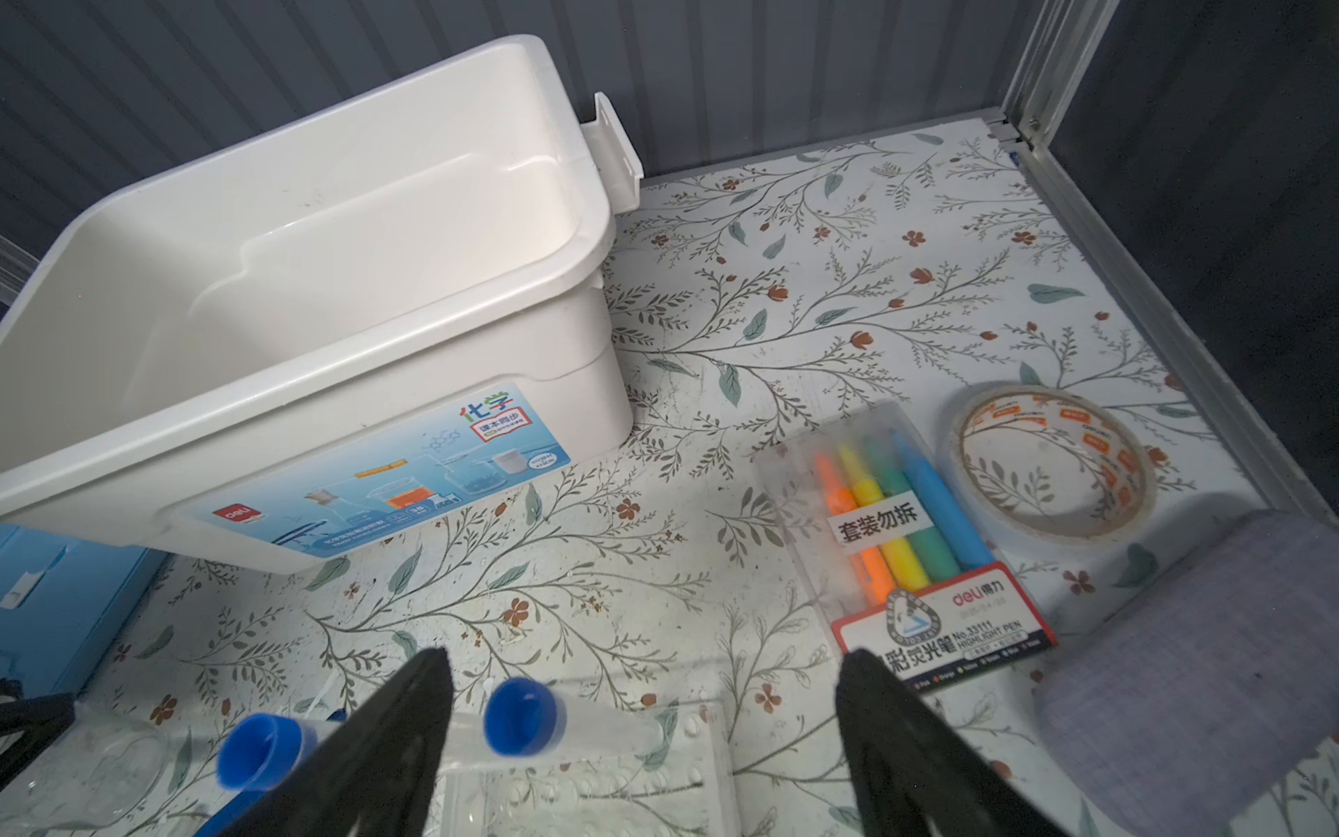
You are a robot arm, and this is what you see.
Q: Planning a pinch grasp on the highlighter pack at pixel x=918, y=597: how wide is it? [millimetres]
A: about 91 millimetres
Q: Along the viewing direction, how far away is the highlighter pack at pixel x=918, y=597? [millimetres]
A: about 234 millimetres
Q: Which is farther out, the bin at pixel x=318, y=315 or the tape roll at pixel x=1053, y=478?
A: the bin
